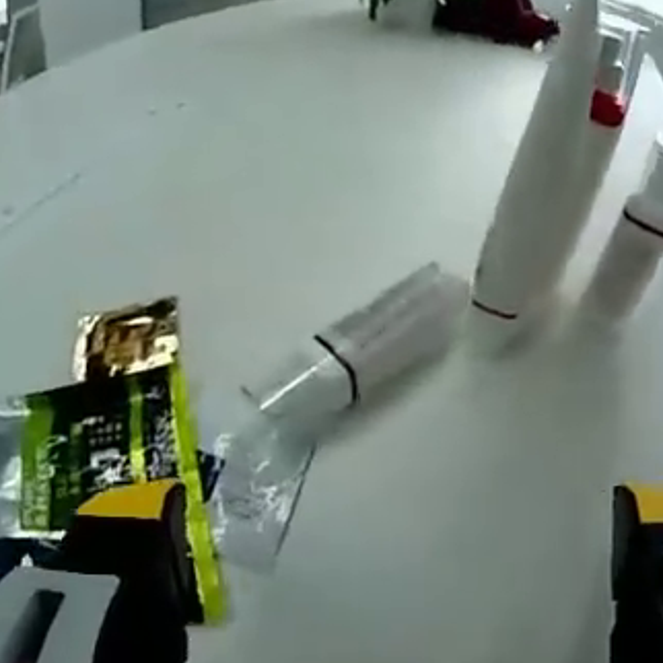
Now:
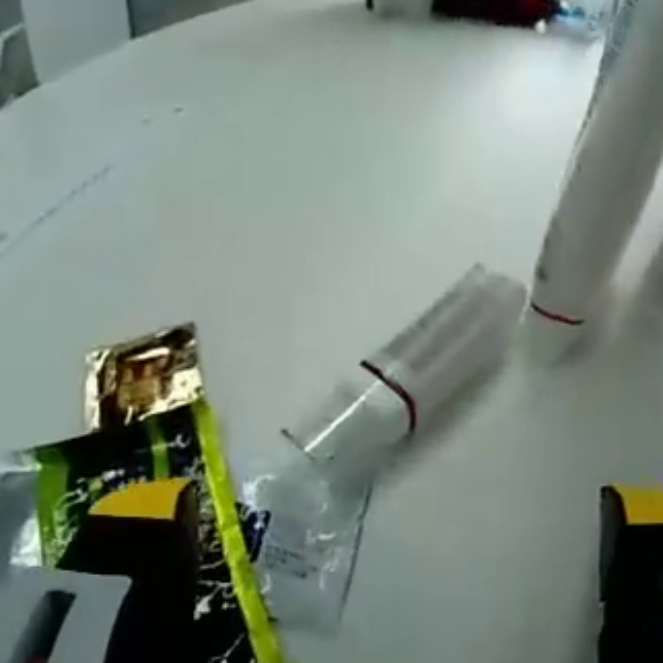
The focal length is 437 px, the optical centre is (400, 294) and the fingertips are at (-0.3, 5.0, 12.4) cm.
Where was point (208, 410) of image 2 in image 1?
[181, 370]
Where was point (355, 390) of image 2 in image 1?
[308, 361]
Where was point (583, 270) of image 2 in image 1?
[519, 270]
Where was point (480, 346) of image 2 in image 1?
[423, 333]
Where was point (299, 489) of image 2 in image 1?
[254, 446]
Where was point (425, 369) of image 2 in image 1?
[368, 347]
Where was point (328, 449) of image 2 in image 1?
[280, 409]
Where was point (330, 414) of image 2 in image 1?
[284, 378]
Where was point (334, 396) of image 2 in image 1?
[289, 363]
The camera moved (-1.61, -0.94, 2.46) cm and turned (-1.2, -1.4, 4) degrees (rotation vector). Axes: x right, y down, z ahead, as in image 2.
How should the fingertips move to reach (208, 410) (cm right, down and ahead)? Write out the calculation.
Match in image 1: (181, 370)
Lens distortion: large, but it mostly cancels out here
Corrected for the turn = (181, 370) rotated by (1.2, 1.4, -4) degrees = (200, 374)
Parallax in y = 374 - 410 = -36 px
Pixels from centre = 374 - 294 = 80 px
Depth = (focal length * move down - pixels from centre * move ahead) / parallax = (437 * (-0.94) - 80 * 2.46) / (-36) = (-410.78 - 196.8) / (-36) = -607.58 / (-36) = 16.9 cm
Right of the camera: about -8.2 cm
Down from the camera: about 5.0 cm
Offset = (right, down, depth) - fingertips = (-8.2, 5.0, 16.9) - (-0.3, 5.0, 12.4) = (-7.9, 0.0, 4.5) cm
Between the fingers? no
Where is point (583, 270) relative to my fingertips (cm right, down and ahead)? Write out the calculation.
Match in image 1: (519, 270)
Lens distortion: too large to triangulate
Depth: about 15.3 cm
Right of the camera: about 6.9 cm
Down from the camera: about -0.9 cm
Offset = (right, down, depth) - fingertips = (6.9, -0.9, 15.3) - (-0.3, 5.0, 12.4) = (7.2, -5.9, 2.9) cm
Between the fingers? no
